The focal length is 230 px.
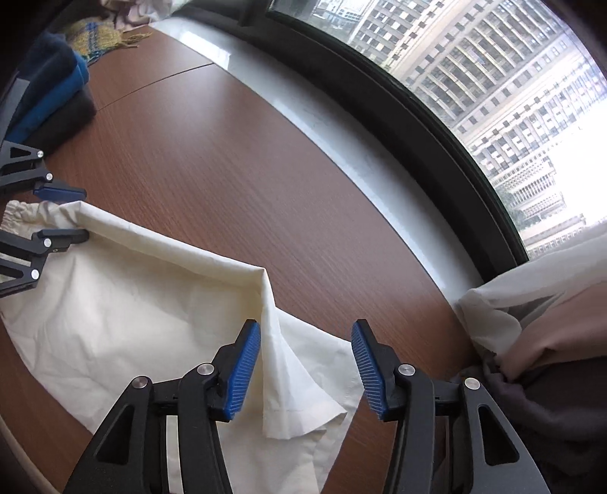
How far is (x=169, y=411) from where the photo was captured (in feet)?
0.198

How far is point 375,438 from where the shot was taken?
193 millimetres

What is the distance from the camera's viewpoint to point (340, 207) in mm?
256

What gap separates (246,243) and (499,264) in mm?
384

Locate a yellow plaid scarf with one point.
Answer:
[95,34]

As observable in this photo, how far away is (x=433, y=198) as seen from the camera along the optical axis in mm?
326

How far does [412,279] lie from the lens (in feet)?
0.872

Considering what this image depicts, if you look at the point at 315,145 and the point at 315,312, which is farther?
the point at 315,145

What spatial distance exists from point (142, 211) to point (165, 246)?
65 mm

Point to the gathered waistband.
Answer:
(15, 212)

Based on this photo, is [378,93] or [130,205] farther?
[378,93]

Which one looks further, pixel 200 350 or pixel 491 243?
pixel 491 243

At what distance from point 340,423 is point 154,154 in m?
0.338

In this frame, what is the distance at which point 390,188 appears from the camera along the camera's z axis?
0.979 feet

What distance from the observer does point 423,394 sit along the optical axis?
6.1 cm

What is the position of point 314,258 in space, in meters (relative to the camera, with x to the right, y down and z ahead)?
(0.008, -0.003, 0.226)

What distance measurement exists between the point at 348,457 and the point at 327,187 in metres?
0.301

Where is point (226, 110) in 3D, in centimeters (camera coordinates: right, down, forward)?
(-10.3, -19.6, 24.4)

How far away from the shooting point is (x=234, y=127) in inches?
9.47
